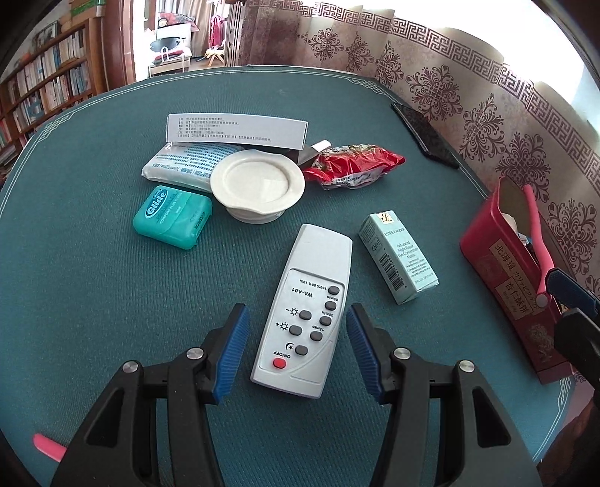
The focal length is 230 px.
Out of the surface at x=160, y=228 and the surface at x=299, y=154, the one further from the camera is the surface at x=299, y=154.
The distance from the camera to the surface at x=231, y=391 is 10.2 centimetres.
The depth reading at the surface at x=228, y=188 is 14.4 centimetres.
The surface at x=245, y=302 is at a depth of 12.9 centimetres.
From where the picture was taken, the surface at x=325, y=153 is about 17.9 centimetres away.
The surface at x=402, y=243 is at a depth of 14.4 centimetres.
